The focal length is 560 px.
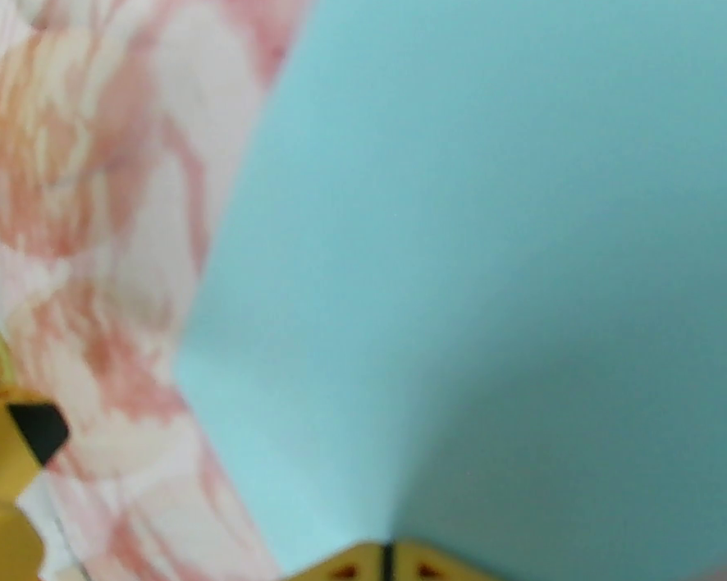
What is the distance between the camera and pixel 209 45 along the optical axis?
106 mm

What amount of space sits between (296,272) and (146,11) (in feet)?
0.305

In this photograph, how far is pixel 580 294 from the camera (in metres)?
0.060

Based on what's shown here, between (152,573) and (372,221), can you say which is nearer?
(372,221)

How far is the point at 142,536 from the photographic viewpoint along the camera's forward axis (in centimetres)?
22.6

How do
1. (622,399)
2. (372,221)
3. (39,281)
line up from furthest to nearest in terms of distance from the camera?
(39,281) > (372,221) > (622,399)

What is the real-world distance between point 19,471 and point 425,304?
17.8 centimetres

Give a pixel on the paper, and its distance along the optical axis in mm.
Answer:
(555, 233), 61 mm

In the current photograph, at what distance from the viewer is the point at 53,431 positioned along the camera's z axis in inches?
6.72

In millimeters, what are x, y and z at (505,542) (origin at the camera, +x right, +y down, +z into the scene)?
(21, 38, 75)

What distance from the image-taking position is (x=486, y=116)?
0.065 meters

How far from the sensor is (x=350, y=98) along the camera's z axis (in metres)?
0.080

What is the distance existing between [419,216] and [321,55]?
1.28 inches

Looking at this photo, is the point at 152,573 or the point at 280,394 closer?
the point at 280,394

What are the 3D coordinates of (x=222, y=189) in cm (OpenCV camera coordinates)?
(-2.9, -2.1, 11.0)

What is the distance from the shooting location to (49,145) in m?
0.217

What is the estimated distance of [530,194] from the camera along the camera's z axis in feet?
0.206
